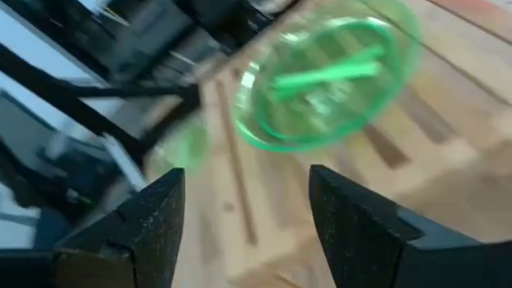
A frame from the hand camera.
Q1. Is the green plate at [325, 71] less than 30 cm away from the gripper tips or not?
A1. Yes

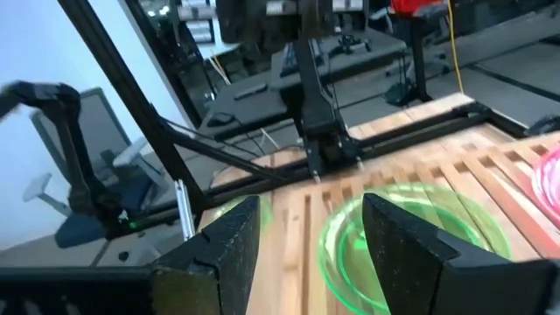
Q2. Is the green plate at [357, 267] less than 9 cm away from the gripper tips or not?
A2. No

